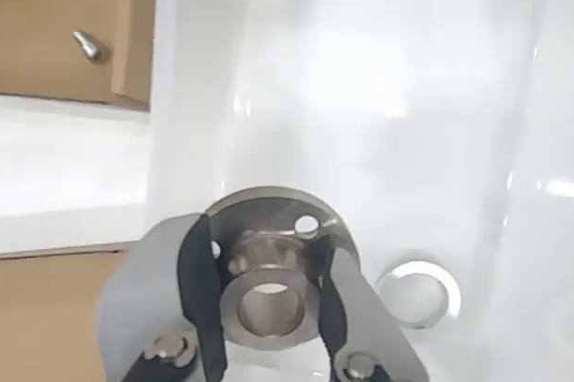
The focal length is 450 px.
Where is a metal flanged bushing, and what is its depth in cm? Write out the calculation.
Location: (264, 230)
Edge pixels: (276, 187), (296, 344)
Apparent size = √((296 − 276)² + (344 − 187)²) = 158 px
Physical size ≈ 4.8 cm
Distance = focal length × physical size ÷ apparent size = 450 × 4.8 ÷ 158 = 13.7 cm
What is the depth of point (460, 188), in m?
0.26
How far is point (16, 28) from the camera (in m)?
0.28
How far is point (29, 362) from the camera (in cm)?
32.5
